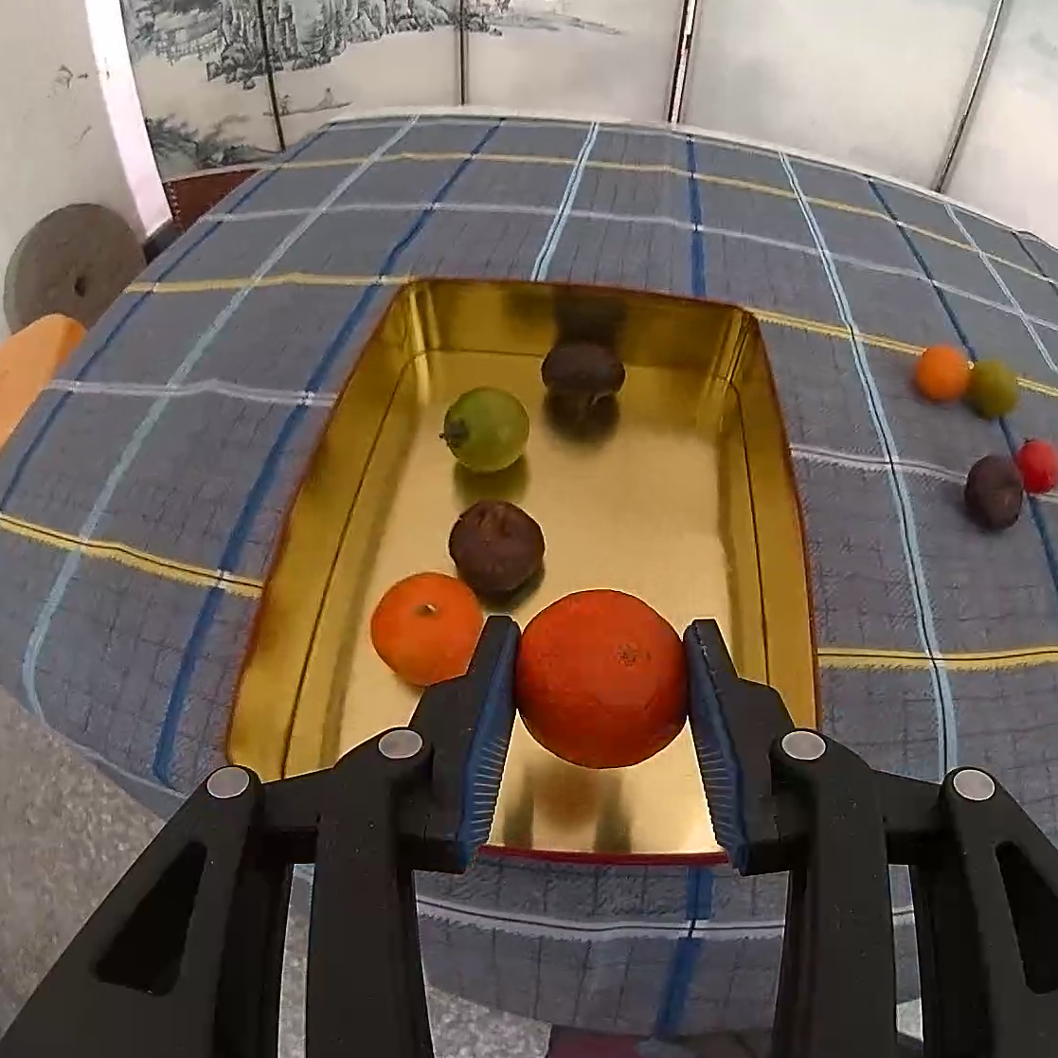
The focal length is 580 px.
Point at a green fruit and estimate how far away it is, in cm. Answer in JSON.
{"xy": [488, 429], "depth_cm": 23.3}
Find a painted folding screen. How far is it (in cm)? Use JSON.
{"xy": [785, 1], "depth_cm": 62.6}
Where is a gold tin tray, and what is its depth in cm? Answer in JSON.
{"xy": [772, 447], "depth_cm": 22.7}
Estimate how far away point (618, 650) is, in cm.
10.5
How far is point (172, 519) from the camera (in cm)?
22.4
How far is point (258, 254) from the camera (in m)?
0.359
